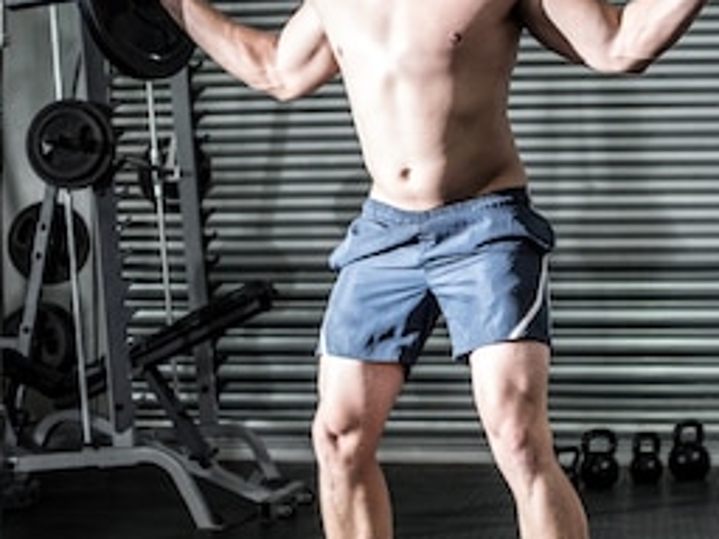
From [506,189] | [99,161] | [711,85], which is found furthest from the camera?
[711,85]

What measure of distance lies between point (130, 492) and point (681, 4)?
3387 millimetres

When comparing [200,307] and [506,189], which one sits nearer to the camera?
[506,189]

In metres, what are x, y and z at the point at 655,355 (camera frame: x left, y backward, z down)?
(-1.05, -5.66, 0.30)

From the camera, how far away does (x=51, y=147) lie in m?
4.46

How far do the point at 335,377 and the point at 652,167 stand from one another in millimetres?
3496

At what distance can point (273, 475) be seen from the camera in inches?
187

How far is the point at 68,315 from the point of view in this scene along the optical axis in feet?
17.2

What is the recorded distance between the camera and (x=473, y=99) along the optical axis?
2360mm

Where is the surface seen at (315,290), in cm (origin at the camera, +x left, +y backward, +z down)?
(16, -592, 8)

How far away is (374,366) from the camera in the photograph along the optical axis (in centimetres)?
243

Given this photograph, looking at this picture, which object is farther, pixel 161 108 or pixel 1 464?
pixel 161 108

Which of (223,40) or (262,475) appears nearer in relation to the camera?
(223,40)

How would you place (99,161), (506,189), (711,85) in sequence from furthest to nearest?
1. (711,85)
2. (99,161)
3. (506,189)

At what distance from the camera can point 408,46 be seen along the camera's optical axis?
2.36 meters

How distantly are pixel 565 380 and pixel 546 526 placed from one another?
11.4ft

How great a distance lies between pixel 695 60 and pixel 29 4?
241 centimetres

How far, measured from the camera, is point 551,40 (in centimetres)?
234

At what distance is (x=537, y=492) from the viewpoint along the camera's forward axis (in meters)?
2.28

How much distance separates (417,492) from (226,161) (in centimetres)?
165

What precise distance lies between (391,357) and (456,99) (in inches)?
15.6

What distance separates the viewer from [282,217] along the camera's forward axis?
598 cm

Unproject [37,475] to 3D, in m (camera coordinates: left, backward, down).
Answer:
(1.02, -5.21, 0.66)
